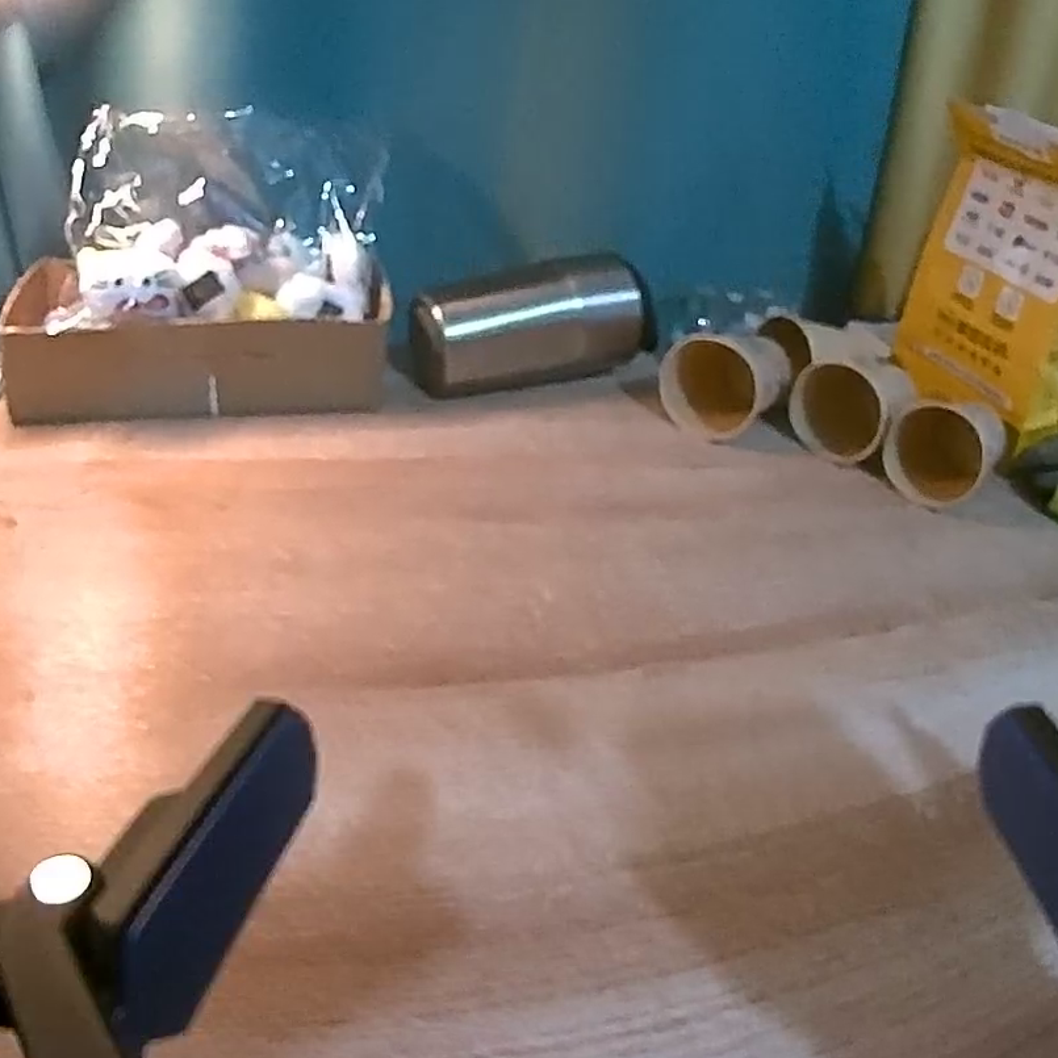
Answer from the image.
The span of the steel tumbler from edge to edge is 3 inches.
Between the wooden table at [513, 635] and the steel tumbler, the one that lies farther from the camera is the steel tumbler.
